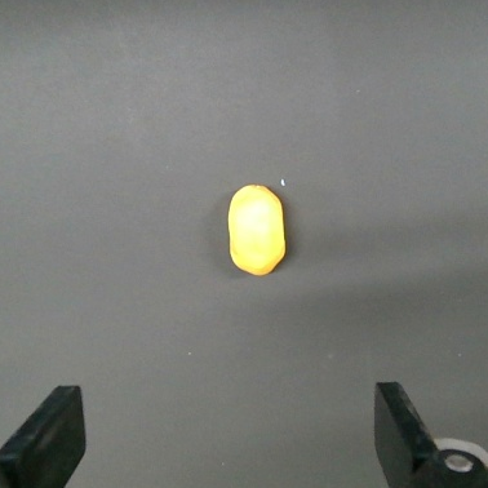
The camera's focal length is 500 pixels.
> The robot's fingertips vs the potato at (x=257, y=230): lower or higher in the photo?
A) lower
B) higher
A)
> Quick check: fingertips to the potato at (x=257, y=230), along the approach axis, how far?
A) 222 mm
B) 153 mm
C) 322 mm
C)
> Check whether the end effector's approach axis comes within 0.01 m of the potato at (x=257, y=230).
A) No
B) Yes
A)
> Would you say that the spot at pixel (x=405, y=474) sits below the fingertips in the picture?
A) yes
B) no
A)
